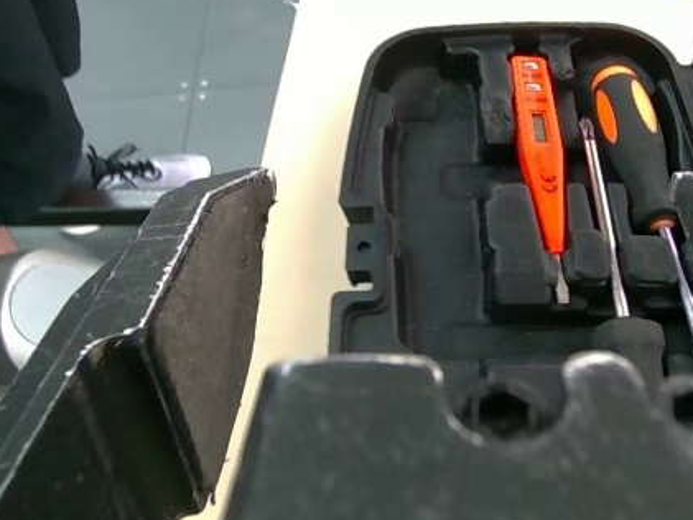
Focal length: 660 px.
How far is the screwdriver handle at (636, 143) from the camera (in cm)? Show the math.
Real span ≈ 2.3 cm
Edges: (605, 152), (663, 137)
Span in pixels = √((663 − 605)² + (152 − 137)²) = 60 px
Distance from the camera = focal length × real span / span in pixels = 660 × 2.3 / 60 = 25.3 cm
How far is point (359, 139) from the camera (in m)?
0.261
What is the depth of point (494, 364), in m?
0.208
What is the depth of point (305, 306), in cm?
24.4
